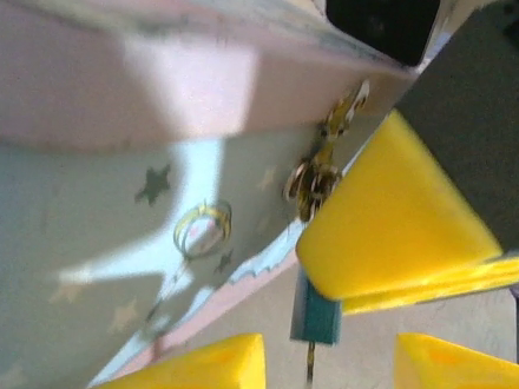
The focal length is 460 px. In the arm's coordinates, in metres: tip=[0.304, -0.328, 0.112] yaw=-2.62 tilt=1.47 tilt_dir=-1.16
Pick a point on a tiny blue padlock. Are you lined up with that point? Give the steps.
Tiny blue padlock: pixel (315, 320)
Spot straight below the gripper: below the picture
Offset right in the picture ≈ -0.001 m
Offset up in the picture ≈ 0.010 m
Picture right, in the arm's axes = (cos(yaw), sin(yaw)) = (cos(-2.62), sin(-2.62)) = (-0.867, -0.498)
Picture up, in the arm's axes = (-sin(yaw), cos(yaw)) = (0.498, -0.867)
Move = offset right × picture right + offset up × picture up = -0.001 × (-0.867, -0.498) + 0.010 × (0.498, -0.867) = (0.006, -0.008) m
Target = tip + move = (0.304, -0.328) + (0.006, -0.008) = (0.310, -0.336) m
Distance to move = √(0.006² + (-0.008)²) = 0.010 m
Lined up (within 0.02 m)? 0.010 < 0.02, so yes
